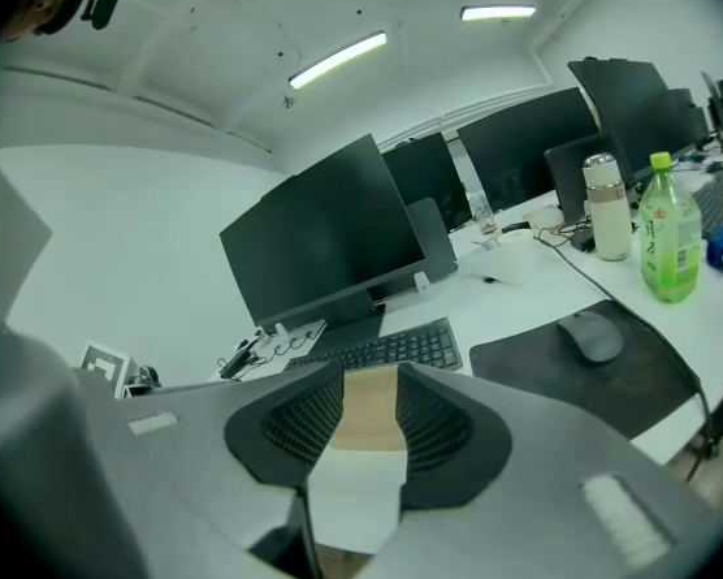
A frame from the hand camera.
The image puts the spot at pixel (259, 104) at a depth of 187 centimetres.
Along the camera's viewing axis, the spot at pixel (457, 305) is 41 centimetres out.
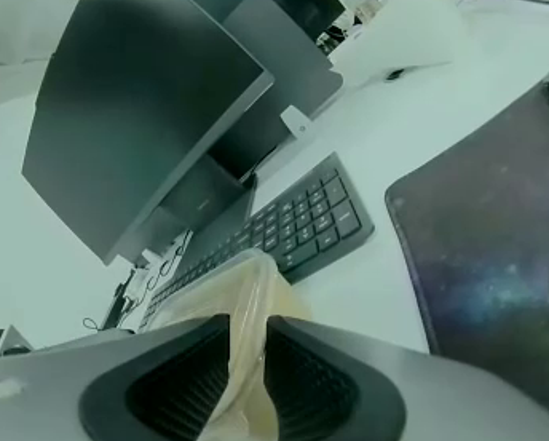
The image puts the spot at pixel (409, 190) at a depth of 16 centimetres.
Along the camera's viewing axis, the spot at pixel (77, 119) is 30 centimetres out.
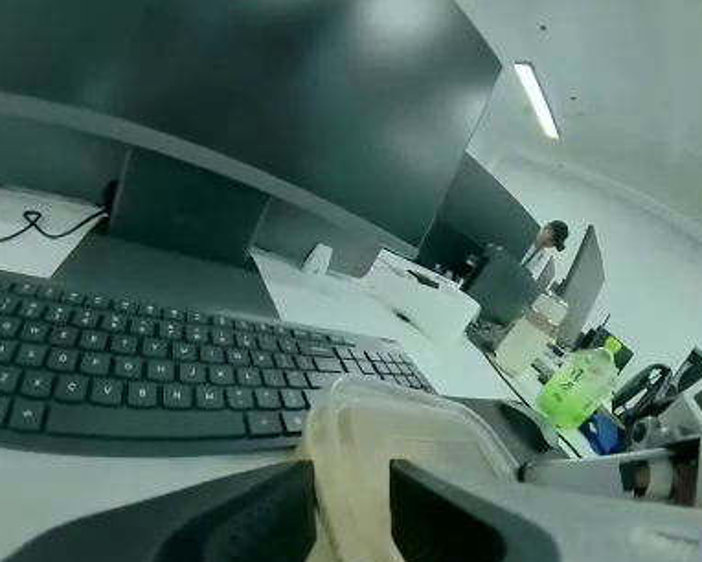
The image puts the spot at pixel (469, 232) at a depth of 91 centimetres.
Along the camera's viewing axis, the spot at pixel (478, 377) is 44 centimetres out.
